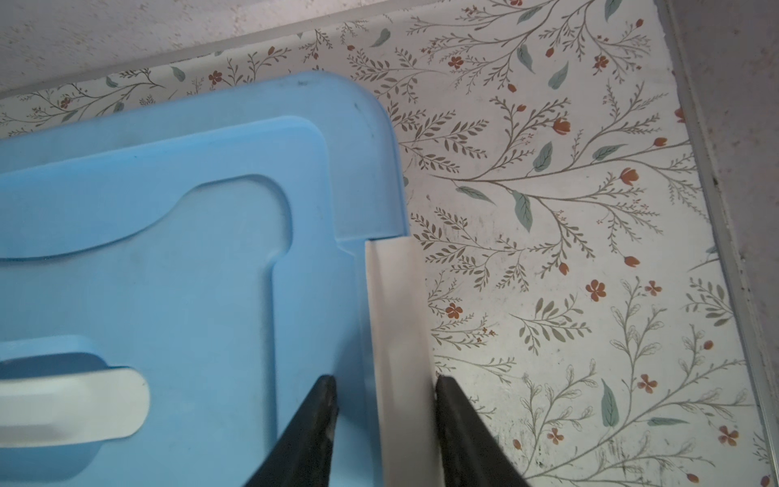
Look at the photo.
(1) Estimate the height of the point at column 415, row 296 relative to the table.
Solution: 0.182 metres.
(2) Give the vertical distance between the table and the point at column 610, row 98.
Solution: 0.000 metres.
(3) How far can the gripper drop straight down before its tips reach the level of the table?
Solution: 0.177 metres.
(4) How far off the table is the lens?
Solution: 0.277 metres.
